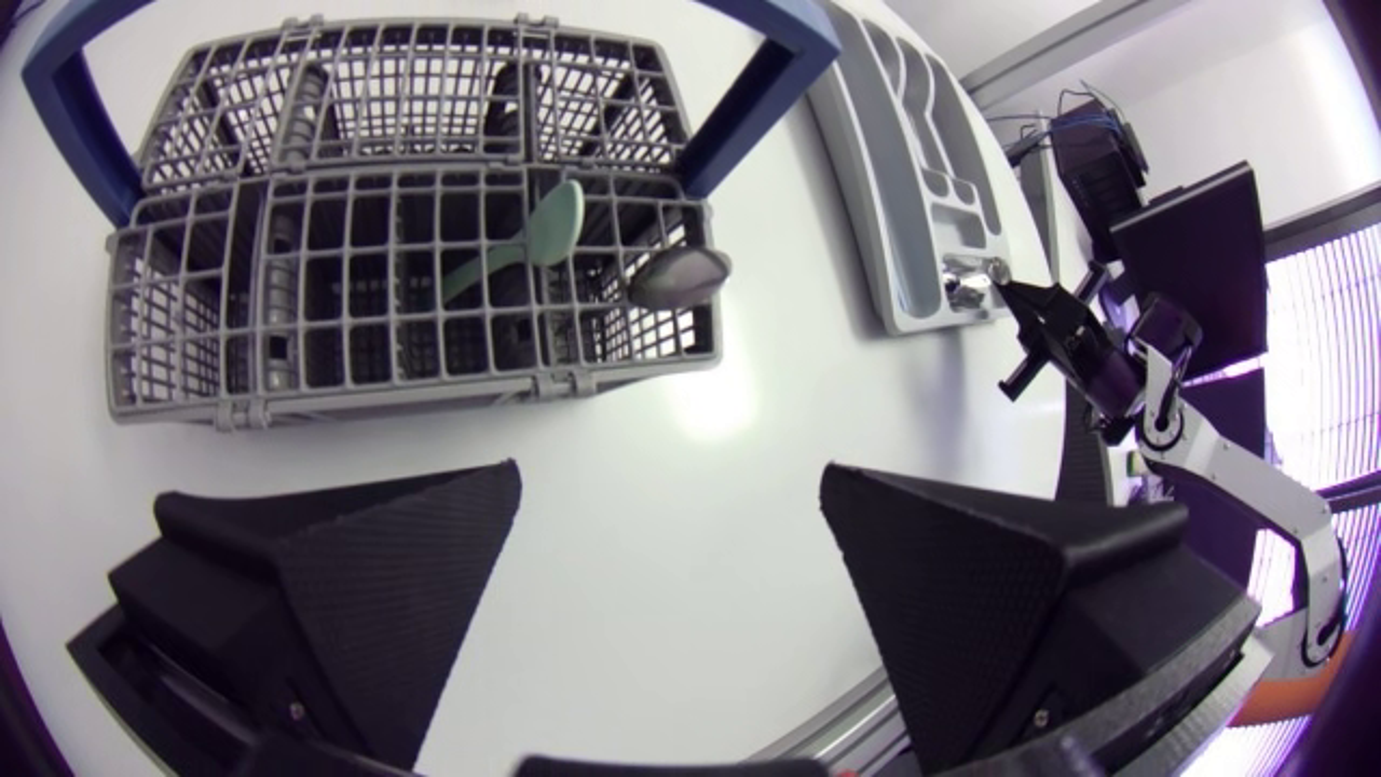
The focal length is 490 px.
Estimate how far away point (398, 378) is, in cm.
12.2
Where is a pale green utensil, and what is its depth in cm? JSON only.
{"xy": [557, 223], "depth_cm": 13.7}
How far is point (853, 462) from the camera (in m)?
0.35
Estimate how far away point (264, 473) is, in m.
0.18
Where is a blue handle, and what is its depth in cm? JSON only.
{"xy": [745, 108], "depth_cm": 14.0}
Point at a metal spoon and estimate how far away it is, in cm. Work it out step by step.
Position in the image: (685, 268)
Endpoints: (631, 278), (728, 278)
Span in pixels = 728 - 631 = 97 px
Physical span ≈ 3.1 cm
Distance = focal length × physical span / span in pixels = 490 × 3.1 / 97 = 15.7 cm
